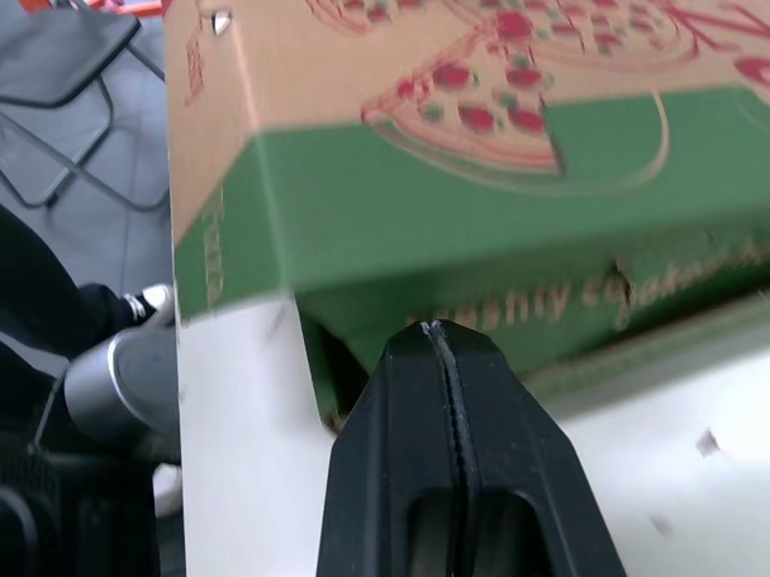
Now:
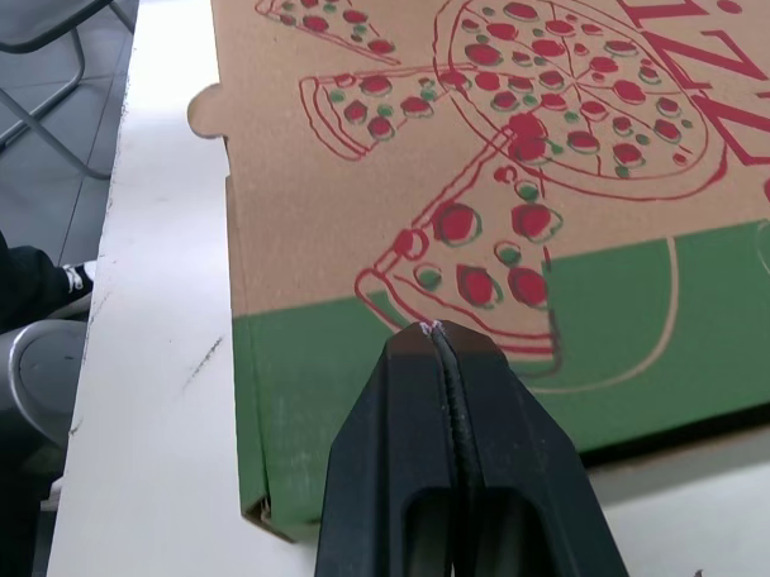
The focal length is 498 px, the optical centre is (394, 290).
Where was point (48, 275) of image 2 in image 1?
[114, 306]
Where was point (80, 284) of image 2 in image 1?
[143, 311]
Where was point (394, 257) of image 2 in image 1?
moved
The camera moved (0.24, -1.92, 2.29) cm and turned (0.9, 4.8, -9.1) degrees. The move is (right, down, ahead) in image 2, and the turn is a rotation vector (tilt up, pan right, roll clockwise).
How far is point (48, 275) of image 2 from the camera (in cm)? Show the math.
Match in image 1: (114, 306)
Lens distortion: small
With the camera's turn undone = (114, 306) rotated by (-0.9, -4.8, 9.1) degrees = (57, 265)
Parallax in y = 265 − 275 = -10 px
Pixels from centre = 265 − 290 = -25 px
Depth = (focal length × move down − pixels from centre × move ahead) / parallax = (498 × (-1.92) − (-25) × 2.29) / (-10) = (-956.16 − (-57.25)) / (-10) = -898.91 / (-10) = 89.9 cm
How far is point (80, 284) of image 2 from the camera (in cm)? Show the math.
Match in image 1: (143, 311)
Lens distortion: small
With the camera's turn undone = (143, 311) rotated by (-0.9, -4.8, 9.1) degrees = (88, 275)
Parallax in y = 275 − 284 = -9 px, too small to triangulate
Estimated depth ≈ 91.9 cm
